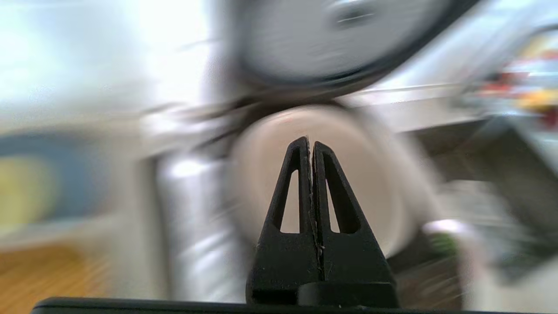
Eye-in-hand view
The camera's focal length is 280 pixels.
> Tell me the distance from the viewpoint to the point at (14, 295).
[A] 33.1 cm
[B] 22.8 cm
[A]
> Using depth, how far is the point at (100, 179) from the point at (130, 32)?
[A] 45.9 cm
[B] 91.6 cm
[C] 23.0 cm
[C]
> distance camera the point at (146, 227)
[A] 64.2 cm
[B] 100.0 cm
[C] 41.2 cm
[D] 155.9 cm
[C]
> Estimate the distance between the camera and the point at (127, 264).
[A] 38.0 cm
[B] 17.7 cm
[C] 174.6 cm
[D] 81.4 cm
[A]
> Can you measure the point at (205, 28) to the point at (14, 295)?
[A] 43.3 cm
[B] 108.0 cm
[C] 68.4 cm
[A]
> Can you estimate how far the point at (127, 264) is from the point at (83, 82)?
[A] 28.4 cm
[B] 41.7 cm
[C] 19.3 cm
[A]
> Estimate how far from the lens the point at (130, 32) is.
[A] 23.8 cm
[B] 40.8 cm
[B]
